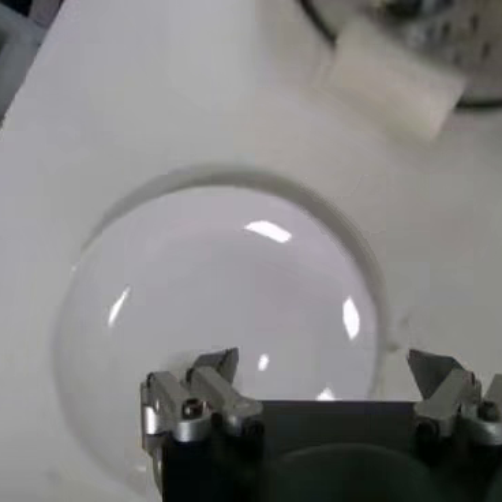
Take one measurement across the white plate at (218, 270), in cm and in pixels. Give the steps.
Real size ≈ 30.3 cm
Edge pixels: (57, 383), (353, 259)
Apparent size = √((353 - 57)² + (383 - 259)²) = 321 px
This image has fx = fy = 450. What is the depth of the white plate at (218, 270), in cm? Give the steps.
Depth = focal length × real size / apparent size = 450 × 30.3 / 321 = 42.5 cm
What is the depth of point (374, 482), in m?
0.12
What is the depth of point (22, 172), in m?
0.42
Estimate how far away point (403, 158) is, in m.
0.48
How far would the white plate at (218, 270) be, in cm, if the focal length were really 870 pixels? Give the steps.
Depth = focal length × real size / apparent size = 870 × 30.3 / 321 = 82.1 cm
